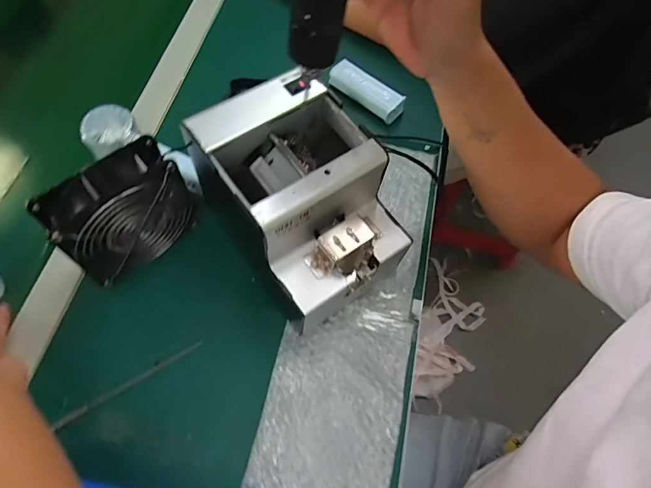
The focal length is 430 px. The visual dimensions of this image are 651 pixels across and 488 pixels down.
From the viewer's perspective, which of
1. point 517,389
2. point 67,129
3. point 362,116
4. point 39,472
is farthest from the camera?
point 67,129

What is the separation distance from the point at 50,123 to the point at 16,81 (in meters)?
0.145

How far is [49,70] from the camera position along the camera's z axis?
3.967ft

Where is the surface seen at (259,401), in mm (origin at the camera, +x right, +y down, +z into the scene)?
(-64, 152, 410)

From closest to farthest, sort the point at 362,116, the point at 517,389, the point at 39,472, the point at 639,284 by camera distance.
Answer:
the point at 39,472 < the point at 639,284 < the point at 362,116 < the point at 517,389

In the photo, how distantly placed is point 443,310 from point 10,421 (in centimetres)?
107.0

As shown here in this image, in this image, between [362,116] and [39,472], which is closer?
[39,472]

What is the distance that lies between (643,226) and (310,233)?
256mm

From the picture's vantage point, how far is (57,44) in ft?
3.810

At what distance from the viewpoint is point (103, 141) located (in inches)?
17.52

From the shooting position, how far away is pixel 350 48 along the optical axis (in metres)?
0.545

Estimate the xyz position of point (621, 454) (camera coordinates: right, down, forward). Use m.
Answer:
(0.166, 0.118, 0.240)

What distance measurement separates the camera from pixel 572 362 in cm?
111.1

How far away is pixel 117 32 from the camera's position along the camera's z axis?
1149 mm

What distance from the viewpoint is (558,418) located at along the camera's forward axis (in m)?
0.325

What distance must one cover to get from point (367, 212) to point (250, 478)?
9.99 inches

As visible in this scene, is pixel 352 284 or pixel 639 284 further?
pixel 352 284

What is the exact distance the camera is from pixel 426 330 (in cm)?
116.9

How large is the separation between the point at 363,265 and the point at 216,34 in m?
0.491

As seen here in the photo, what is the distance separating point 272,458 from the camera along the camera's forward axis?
1.215 ft

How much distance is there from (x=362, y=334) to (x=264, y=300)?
4.27 inches

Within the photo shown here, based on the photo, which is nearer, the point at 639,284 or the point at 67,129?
the point at 639,284

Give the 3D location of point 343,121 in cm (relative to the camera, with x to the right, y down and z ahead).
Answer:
(1.6, -10.7, 36.8)
